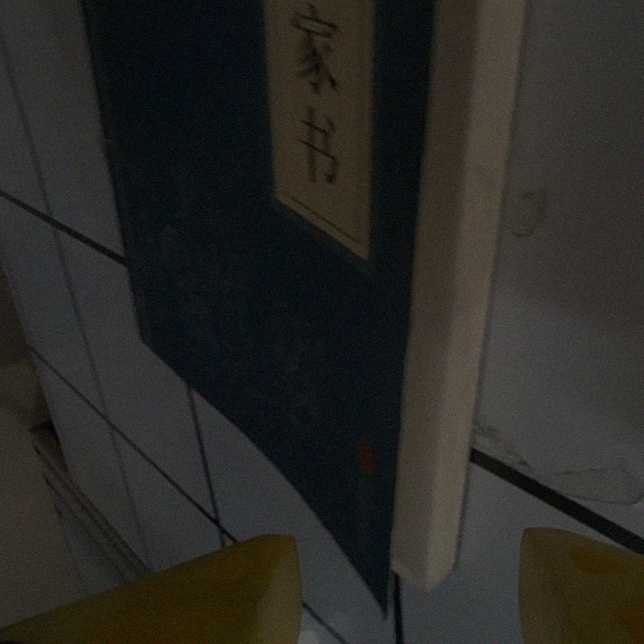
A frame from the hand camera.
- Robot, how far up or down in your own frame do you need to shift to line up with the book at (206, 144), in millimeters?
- 37 millimeters up
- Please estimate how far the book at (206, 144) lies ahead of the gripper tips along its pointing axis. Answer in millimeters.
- Approximately 84 millimeters
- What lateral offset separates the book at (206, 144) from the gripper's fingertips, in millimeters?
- 42 millimeters left
